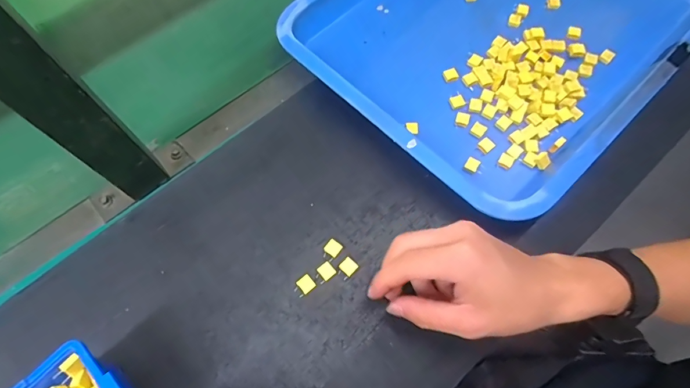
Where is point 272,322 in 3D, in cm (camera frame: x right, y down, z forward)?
(-6.3, 11.1, 33.4)

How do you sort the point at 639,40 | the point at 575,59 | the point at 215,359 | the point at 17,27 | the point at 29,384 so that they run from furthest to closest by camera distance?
the point at 639,40 → the point at 575,59 → the point at 215,359 → the point at 29,384 → the point at 17,27

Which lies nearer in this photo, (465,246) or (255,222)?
(465,246)

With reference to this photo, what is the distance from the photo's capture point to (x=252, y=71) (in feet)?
1.500

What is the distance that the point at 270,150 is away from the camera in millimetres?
404

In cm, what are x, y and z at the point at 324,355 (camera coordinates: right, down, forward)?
(-1.7, 13.5, 32.4)

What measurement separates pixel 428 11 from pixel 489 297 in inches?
13.84

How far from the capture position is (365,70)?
444mm

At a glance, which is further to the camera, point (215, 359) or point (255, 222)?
point (255, 222)

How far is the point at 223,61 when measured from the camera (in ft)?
1.493

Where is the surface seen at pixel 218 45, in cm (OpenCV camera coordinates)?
(-15.0, -17.7, 46.2)

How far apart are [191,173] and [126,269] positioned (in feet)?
0.353

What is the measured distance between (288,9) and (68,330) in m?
0.377

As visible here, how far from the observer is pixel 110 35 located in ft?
1.556

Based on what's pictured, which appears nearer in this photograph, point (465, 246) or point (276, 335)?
point (465, 246)

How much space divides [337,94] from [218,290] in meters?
0.218

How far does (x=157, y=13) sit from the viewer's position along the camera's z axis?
49.6 cm

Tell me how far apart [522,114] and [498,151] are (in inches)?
1.91

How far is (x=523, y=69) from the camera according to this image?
421 mm

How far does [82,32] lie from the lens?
1.500 ft

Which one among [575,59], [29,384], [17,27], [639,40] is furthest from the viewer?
[639,40]

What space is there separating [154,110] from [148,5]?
0.549 ft

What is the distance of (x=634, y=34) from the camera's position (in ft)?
1.808
